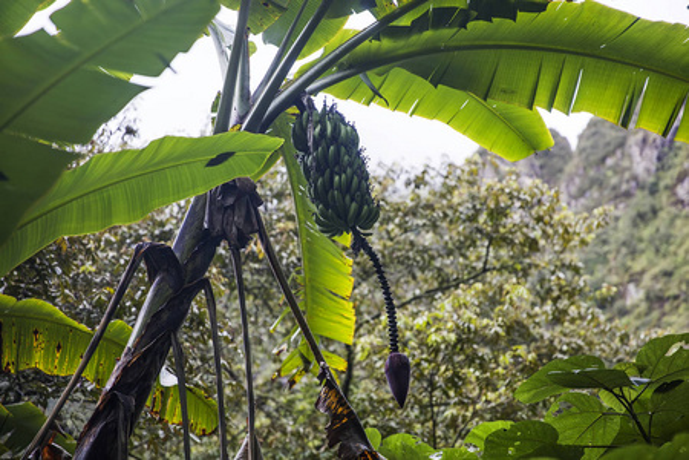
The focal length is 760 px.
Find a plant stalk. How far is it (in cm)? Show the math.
Position in the image: (383, 285)
Edges: (355, 229), (398, 351)
Size in pixels = √((398 - 355)² + (351 - 229)²) = 129 px
Actual size ≈ 56.9 cm
Distance = focal length × actual size / size in pixels = 760 × 56.9 / 129 = 335.2 cm
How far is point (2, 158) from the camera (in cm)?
262.6
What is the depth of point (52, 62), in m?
2.699
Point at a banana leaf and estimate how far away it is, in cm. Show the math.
Position in the image: (316, 270)
Edges: (285, 114), (334, 368)
Size in pixels = √((334 - 285)² + (368 - 114)²) = 259 px
Actual size ≈ 153.7 cm
Distance = focal length × actual size / size in pixels = 760 × 153.7 / 259 = 451.0 cm
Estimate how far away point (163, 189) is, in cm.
334.8
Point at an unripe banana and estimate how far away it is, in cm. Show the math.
Position in the image: (334, 170)
Edges: (313, 109), (351, 229)
Size in pixels = √((351 - 313)² + (229 - 109)²) = 126 px
Actual size ≈ 56.5 cm
Distance = focal length × actual size / size in pixels = 760 × 56.5 / 126 = 340.8 cm
